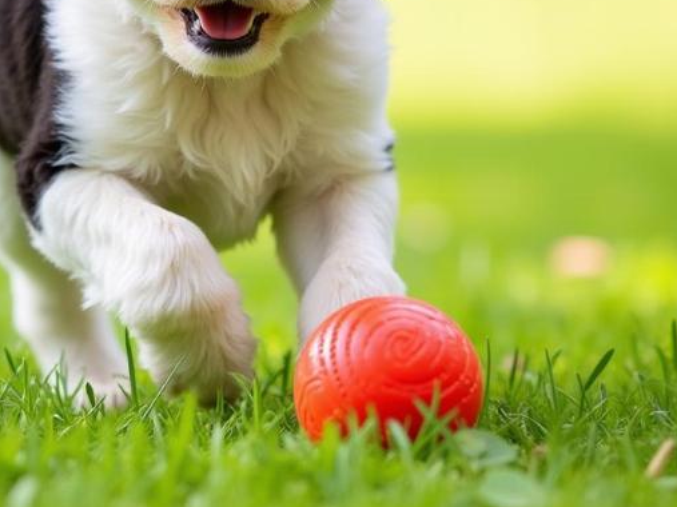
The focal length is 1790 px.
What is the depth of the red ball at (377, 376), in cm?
330.1
